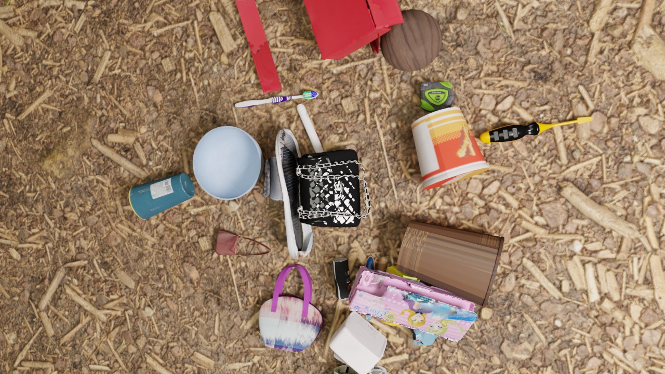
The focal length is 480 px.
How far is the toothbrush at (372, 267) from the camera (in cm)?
97.5
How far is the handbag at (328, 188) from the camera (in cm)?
91.7
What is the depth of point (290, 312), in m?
0.96
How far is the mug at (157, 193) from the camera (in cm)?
104.3
